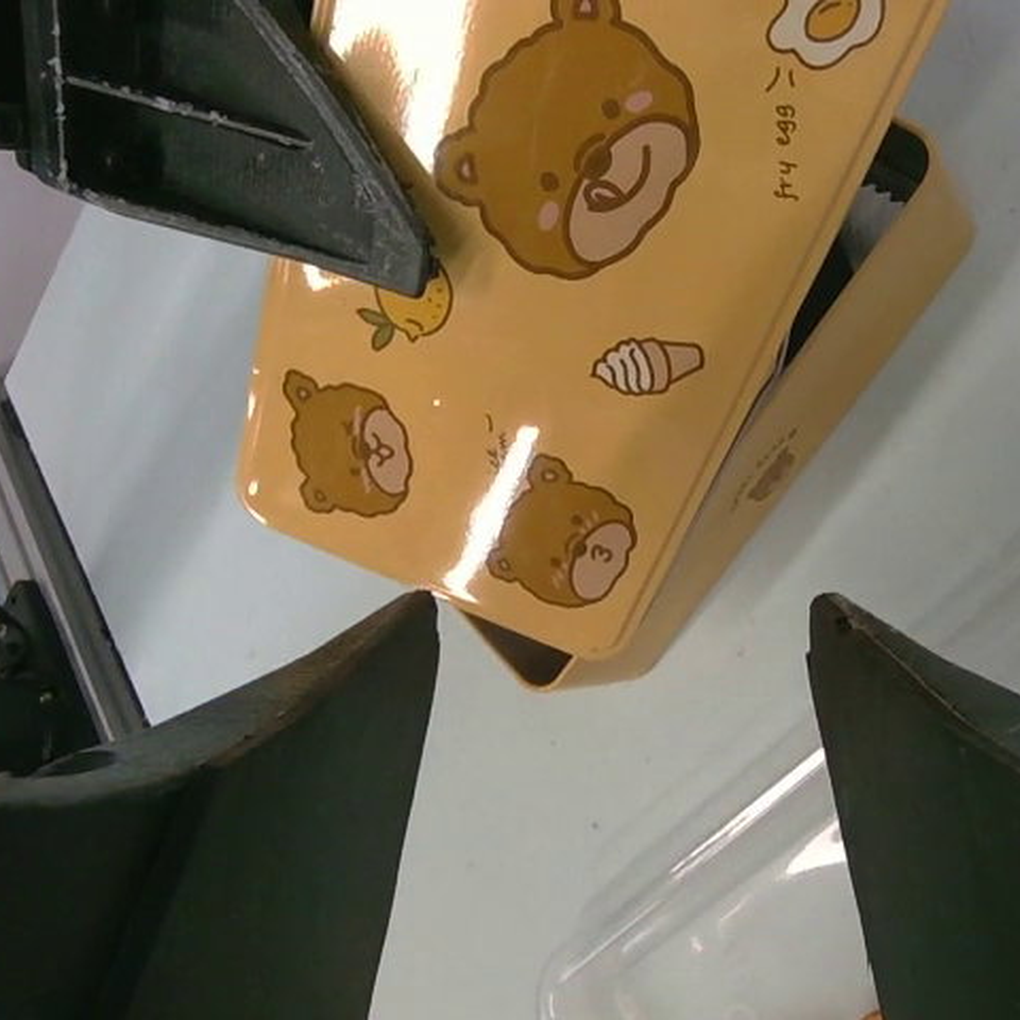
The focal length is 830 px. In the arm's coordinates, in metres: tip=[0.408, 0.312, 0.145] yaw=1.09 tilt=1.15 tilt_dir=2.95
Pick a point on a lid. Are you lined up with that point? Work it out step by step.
Lid: at (634, 171)
Spot straight below the gripper: (843, 631)
Error right in the image ≈ 0.002 m
Error up in the image ≈ 0.088 m
Image right, in the arm's axes = (cos(yaw), sin(yaw)) = (cos(1.09), sin(1.09)) = (0.462, 0.887)
Image up, in the arm's axes = (-sin(yaw), cos(yaw)) = (-0.887, 0.462)
Move = error right * image right + error up * image up = 0.002 * (0.462, 0.887) + 0.088 * (-0.887, 0.462) = (-0.077, 0.042) m
New position = tip + move = (0.408, 0.312) + (-0.077, 0.042) = (0.331, 0.354) m
Length of the move = sqrt((-0.077)^2 + 0.042^2) = 0.088 m
Lined up (within 0.02 m)? 0.088 >= 0.02, so no
